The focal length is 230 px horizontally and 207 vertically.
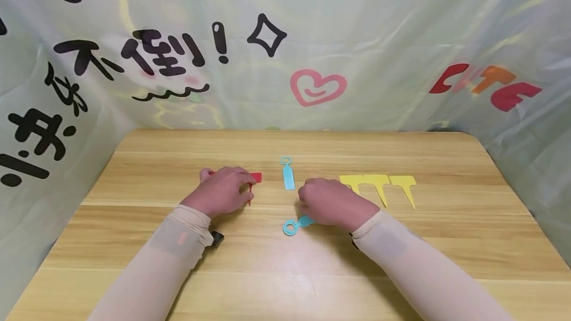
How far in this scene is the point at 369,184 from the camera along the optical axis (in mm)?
547

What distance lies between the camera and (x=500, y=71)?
50.2 cm

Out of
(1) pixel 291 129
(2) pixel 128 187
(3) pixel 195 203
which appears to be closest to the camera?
(3) pixel 195 203

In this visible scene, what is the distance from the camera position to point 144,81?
0.50 m

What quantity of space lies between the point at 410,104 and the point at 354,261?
1.407ft

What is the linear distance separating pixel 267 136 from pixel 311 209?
316 mm

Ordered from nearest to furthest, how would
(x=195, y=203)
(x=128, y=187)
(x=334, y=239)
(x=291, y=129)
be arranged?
(x=195, y=203), (x=334, y=239), (x=128, y=187), (x=291, y=129)

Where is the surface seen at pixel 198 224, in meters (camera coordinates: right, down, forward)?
(-0.144, 0.117, 0.376)

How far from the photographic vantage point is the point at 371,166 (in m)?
0.58

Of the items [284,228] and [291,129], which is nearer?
[284,228]

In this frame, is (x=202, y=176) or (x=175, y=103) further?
(x=175, y=103)

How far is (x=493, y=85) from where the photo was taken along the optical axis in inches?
20.92

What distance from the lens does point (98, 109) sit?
52.8 cm

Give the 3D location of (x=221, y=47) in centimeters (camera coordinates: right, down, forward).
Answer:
(-12.0, -23.8, 43.3)

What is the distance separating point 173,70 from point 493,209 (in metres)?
0.76

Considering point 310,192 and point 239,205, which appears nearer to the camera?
point 310,192

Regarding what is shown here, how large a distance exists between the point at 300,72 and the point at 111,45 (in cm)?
36.3

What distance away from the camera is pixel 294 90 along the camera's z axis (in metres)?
0.52

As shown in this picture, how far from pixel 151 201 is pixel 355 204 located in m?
0.44

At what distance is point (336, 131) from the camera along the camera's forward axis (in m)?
0.66

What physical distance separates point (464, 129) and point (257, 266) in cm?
70.4

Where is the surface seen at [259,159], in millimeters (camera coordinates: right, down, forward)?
(-68, -2, 595)

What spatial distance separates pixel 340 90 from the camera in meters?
0.51
